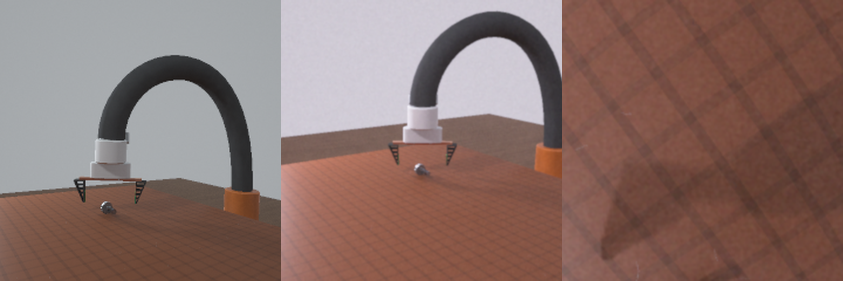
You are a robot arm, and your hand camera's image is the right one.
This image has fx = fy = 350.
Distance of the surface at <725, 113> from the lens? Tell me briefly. Estimated at 13.6 centimeters.
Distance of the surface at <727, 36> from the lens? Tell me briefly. Estimated at 13.1 centimeters.
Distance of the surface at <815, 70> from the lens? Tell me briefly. Estimated at 13.4 centimeters.
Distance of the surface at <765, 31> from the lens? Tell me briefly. Estimated at 13.1 centimeters.
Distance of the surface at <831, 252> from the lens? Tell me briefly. Estimated at 14.6 centimeters.
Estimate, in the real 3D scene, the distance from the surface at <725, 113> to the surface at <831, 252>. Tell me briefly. Approximately 7.9 centimeters.
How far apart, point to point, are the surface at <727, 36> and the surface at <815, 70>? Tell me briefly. They're about 3.8 centimeters apart.
